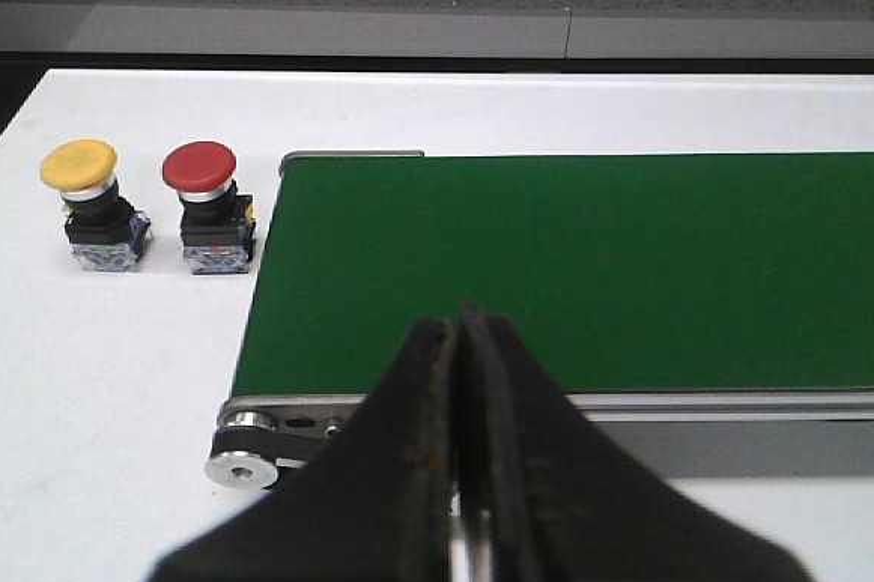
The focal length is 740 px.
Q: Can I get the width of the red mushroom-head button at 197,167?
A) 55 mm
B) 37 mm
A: B) 37 mm
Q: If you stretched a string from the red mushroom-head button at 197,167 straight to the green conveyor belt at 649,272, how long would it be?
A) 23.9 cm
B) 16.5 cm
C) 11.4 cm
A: A) 23.9 cm
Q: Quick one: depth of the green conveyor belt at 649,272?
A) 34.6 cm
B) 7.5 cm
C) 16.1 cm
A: A) 34.6 cm
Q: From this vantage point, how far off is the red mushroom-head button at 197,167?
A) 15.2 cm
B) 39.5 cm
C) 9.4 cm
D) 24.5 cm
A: B) 39.5 cm
